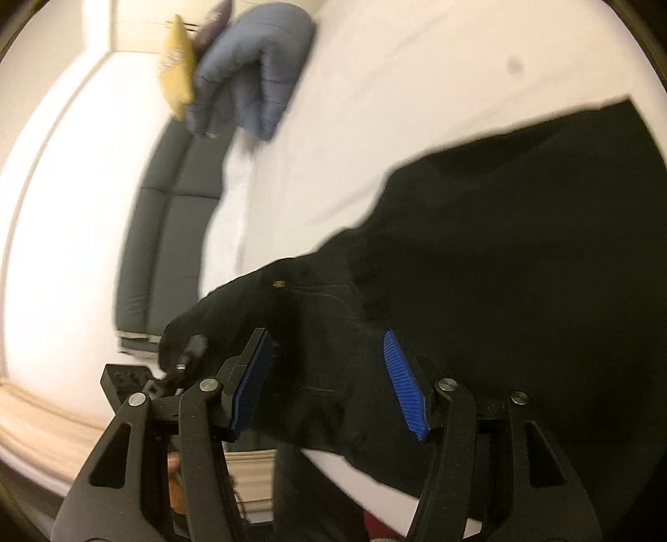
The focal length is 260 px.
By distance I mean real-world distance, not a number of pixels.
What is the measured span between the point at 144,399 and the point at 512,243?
0.18 m

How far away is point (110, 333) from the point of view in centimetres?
113.6

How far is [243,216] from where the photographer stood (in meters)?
1.05

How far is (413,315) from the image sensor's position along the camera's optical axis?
0.557 ft

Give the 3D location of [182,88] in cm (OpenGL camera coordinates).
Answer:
(-50.9, 65.6, -62.0)

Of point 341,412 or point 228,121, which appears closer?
point 341,412

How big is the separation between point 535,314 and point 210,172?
1.69 meters

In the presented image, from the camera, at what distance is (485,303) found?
0.398ft

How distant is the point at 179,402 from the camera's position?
0.07 meters

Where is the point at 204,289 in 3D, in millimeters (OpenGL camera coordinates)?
(-613, -87, -1189)

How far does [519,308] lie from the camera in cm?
10.2

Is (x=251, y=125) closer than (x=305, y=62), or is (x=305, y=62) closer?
(x=305, y=62)

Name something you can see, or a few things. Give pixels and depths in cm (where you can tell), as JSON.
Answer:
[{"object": "dark grey headboard", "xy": [166, 233], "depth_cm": 132.3}, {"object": "white bed", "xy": [396, 83]}, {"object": "folded blue-grey padded jacket", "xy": [249, 75], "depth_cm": 62.1}]

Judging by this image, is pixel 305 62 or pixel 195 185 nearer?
pixel 305 62

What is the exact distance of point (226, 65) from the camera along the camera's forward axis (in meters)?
0.55

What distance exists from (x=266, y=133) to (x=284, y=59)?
11.77 inches

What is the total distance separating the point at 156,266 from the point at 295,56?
133.4cm

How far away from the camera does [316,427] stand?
21.2cm
